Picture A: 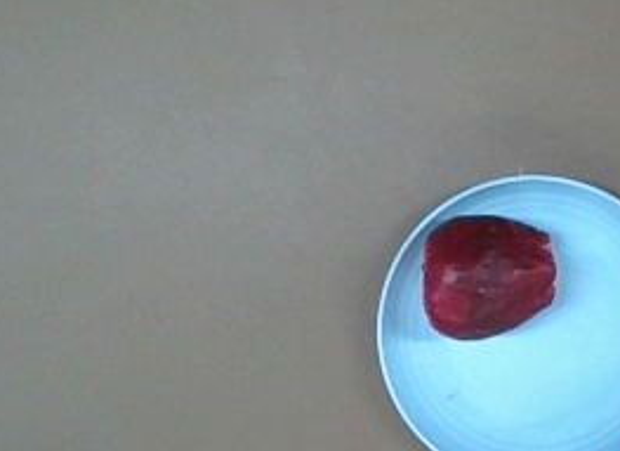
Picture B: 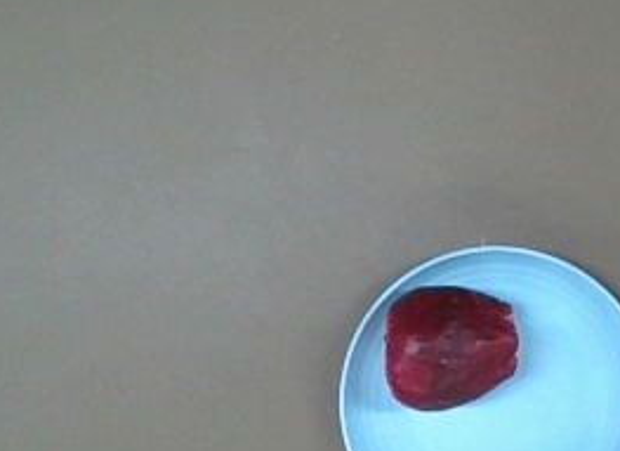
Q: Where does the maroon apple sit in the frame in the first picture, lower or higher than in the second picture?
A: higher
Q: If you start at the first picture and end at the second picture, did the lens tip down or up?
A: up
